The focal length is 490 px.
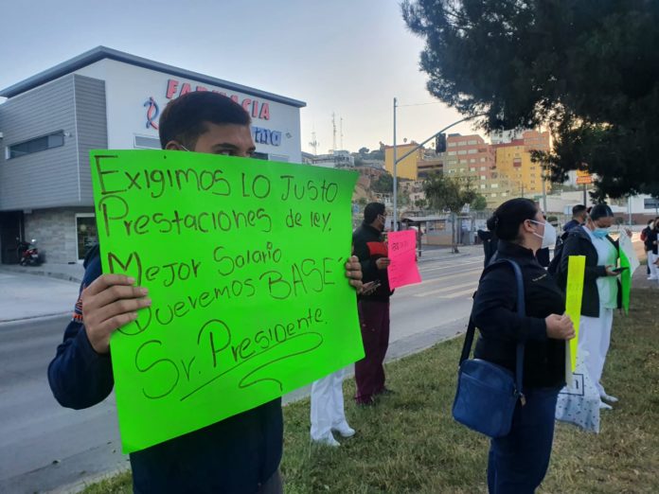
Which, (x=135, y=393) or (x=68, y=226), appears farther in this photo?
(x=68, y=226)

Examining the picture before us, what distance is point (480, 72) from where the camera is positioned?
831cm

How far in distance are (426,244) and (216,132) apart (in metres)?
40.4

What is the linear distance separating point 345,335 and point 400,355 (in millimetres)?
5394

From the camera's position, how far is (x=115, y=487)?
325 cm

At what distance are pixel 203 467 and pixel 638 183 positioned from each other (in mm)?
12475

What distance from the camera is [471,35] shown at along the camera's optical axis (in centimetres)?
824

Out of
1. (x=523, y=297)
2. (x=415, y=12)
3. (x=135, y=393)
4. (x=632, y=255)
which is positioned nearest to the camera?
(x=135, y=393)

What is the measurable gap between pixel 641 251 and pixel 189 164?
106ft

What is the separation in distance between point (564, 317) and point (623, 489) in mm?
1594

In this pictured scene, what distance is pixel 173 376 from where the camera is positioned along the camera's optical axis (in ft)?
4.20

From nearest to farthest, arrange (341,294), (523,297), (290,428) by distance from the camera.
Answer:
1. (341,294)
2. (523,297)
3. (290,428)

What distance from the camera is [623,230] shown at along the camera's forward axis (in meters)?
5.53

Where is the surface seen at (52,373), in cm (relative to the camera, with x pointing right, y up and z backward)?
(-73, -33, -129)

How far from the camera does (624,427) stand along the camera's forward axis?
406cm

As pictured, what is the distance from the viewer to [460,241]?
4159 cm

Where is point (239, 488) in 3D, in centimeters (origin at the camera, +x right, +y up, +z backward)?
(-27, -71, -144)

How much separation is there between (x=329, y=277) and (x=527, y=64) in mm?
7808

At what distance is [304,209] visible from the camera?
171 centimetres

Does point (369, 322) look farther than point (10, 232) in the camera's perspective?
No

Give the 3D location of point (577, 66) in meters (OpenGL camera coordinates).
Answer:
(3.67, 2.67, -7.26)

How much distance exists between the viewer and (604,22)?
685cm

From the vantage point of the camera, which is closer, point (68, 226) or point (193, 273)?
point (193, 273)
